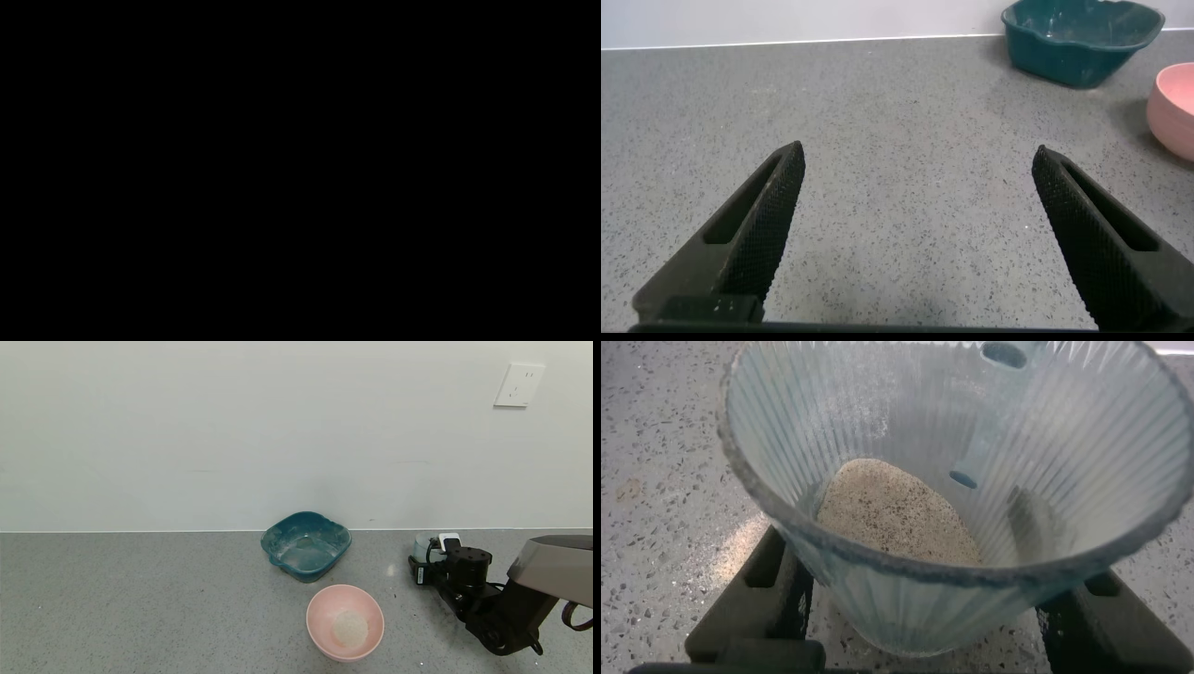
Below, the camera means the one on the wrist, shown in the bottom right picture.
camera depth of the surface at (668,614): 13.1 cm
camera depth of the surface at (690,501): 15.8 cm
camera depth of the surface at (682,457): 17.0 cm
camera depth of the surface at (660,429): 17.7 cm
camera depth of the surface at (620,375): 19.4 cm
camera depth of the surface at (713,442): 17.7 cm
